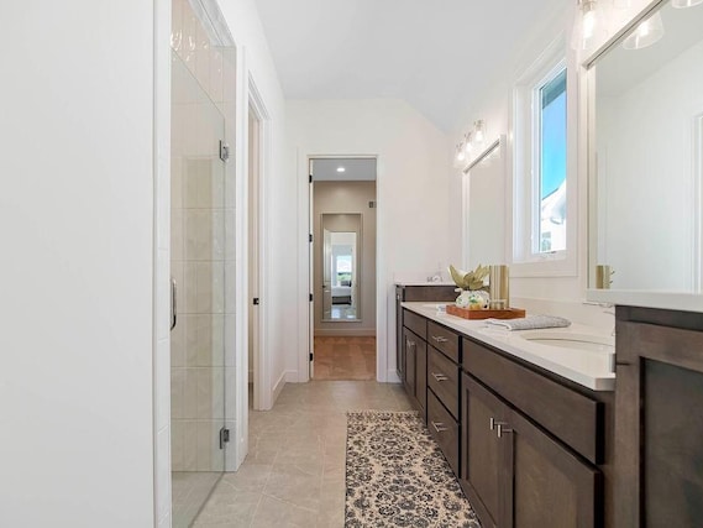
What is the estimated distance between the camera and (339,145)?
3.72 m

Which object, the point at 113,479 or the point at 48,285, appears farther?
the point at 113,479

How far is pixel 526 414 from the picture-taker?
44.2 inches

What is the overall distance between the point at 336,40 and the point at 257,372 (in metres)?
2.53

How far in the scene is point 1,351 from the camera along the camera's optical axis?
599mm

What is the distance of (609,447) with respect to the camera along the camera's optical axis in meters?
0.80

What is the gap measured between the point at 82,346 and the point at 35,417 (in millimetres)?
151

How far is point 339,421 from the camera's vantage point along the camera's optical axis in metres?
2.70

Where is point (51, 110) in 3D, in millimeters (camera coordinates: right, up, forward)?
(-556, 284, 681)

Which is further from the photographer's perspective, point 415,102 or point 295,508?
point 415,102

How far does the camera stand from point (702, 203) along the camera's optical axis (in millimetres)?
1161

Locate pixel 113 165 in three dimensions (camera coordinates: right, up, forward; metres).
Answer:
(-0.56, 0.23, 0.87)

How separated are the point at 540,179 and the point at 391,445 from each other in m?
1.78

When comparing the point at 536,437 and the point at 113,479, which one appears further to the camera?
the point at 536,437

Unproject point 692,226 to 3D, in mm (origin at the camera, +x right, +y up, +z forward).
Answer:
(1028, 112, 1195)

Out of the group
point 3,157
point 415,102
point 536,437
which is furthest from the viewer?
point 415,102

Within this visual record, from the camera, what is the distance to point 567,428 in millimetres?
925

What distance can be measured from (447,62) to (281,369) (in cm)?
290

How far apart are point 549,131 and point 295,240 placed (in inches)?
90.5

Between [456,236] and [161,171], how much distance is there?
287cm

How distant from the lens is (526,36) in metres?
2.26

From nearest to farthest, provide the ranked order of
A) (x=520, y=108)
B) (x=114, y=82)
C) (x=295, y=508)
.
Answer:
1. (x=114, y=82)
2. (x=295, y=508)
3. (x=520, y=108)

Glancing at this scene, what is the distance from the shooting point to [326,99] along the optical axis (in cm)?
370
